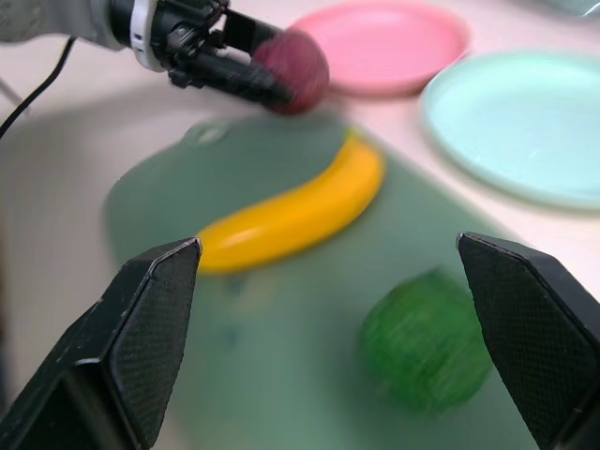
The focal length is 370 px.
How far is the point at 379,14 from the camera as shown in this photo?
436 mm

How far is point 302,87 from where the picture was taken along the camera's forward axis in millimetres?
273

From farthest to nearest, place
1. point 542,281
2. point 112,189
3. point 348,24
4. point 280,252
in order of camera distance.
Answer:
point 348,24 > point 112,189 > point 280,252 > point 542,281

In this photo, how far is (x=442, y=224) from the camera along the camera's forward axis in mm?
237

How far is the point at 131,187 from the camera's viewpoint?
0.292 metres

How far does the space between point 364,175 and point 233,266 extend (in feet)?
0.328

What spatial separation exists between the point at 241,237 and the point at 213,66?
0.420 ft

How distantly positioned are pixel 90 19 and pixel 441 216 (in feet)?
0.888

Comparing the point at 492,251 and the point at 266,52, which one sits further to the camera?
the point at 266,52

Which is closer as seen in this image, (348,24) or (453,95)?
(453,95)

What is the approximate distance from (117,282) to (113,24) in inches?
9.97

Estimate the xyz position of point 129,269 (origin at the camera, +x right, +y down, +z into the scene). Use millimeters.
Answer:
(-33, 9, 73)

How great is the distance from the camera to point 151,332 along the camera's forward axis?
6.8cm

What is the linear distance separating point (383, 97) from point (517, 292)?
11.70 inches

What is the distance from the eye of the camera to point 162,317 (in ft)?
0.239

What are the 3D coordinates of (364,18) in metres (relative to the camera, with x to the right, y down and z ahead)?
(0.083, -0.248, 0.440)

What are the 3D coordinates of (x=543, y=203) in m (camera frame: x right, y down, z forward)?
(0.162, -0.014, 0.239)

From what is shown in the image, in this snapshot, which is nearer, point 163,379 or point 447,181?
point 163,379

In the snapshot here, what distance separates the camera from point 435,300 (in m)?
0.148

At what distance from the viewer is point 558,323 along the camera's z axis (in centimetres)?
6.3

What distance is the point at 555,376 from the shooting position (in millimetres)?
64

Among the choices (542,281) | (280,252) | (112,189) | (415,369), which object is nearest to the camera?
(542,281)

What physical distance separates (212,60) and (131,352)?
0.236 m
